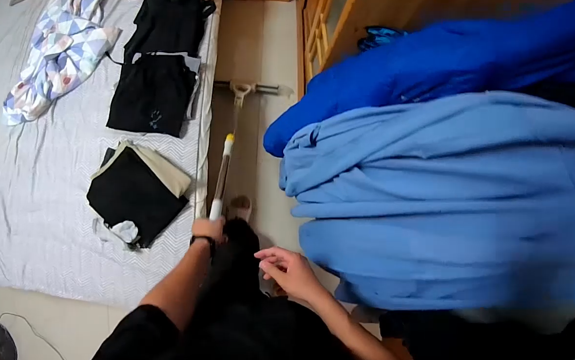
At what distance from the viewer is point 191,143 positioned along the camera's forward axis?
1.02m

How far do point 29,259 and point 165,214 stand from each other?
0.69 meters

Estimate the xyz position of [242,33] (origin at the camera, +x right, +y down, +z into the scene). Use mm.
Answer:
(-293, -1088, 2008)

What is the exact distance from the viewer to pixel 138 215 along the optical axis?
92.6cm

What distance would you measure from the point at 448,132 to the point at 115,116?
1.07 m

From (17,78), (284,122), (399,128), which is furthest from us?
(17,78)

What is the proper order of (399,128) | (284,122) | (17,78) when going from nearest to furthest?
(399,128) < (284,122) < (17,78)

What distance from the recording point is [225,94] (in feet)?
4.70

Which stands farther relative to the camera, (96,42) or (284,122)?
(96,42)

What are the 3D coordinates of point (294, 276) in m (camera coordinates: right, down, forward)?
(0.016, 0.179, 0.540)

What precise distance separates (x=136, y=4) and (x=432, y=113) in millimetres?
1342

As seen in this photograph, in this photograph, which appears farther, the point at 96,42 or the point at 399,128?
the point at 96,42

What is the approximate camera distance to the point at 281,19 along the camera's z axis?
1748mm

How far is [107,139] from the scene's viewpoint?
98.1 centimetres

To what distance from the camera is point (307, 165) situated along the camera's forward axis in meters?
0.71

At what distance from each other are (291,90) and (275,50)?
0.31 m

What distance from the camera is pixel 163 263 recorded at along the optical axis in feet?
3.08

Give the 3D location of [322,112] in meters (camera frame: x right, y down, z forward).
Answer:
(0.080, -0.147, 0.645)

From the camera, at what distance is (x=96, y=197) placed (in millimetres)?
908

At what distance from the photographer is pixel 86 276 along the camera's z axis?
90.6 cm

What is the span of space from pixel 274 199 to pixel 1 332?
6.862 ft

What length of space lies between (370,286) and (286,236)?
0.82 m
